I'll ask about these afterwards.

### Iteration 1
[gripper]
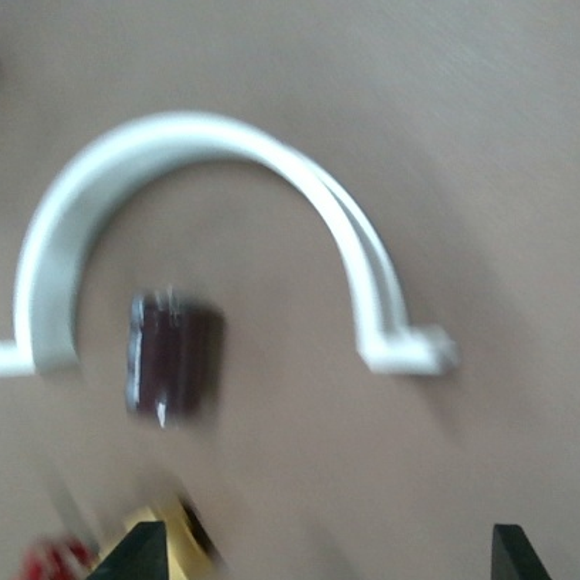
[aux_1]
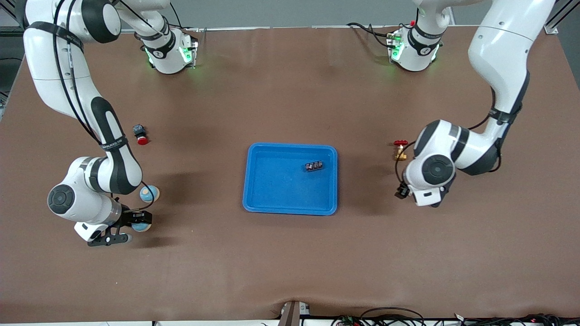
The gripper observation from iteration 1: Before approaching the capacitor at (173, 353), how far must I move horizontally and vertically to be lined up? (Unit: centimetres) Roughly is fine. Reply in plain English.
The sideways and vertical offset from the gripper's axis to the capacitor at (173, 353) is 6 cm to the left and 5 cm up.

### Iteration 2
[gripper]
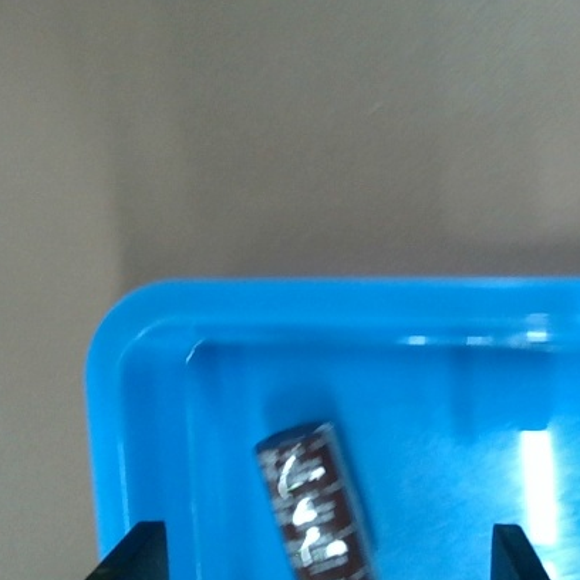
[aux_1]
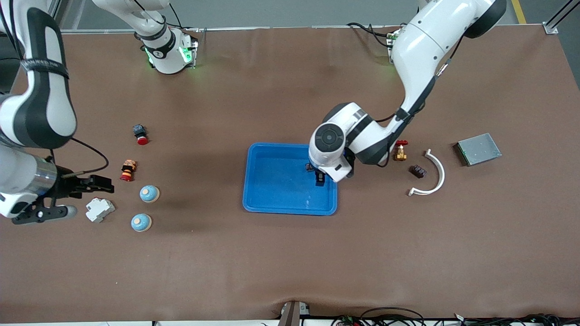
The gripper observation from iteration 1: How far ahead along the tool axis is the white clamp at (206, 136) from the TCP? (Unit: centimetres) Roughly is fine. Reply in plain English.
Depth-wise, along the approach, the white clamp at (206, 136) lies in front of the fingers by 4 cm.
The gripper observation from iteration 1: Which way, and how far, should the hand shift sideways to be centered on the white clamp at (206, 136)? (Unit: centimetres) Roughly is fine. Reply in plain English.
Relative to the jaws, the side-to-side position of the white clamp at (206, 136) is 5 cm to the left.
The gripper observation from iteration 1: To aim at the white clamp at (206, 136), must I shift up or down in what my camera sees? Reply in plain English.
The gripper, to aim squarely at the white clamp at (206, 136), must move in the image up.
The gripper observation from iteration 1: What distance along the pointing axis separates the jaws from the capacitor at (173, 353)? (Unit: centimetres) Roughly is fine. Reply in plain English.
The approach-axis offset between the TCP and the capacitor at (173, 353) is 6 cm.
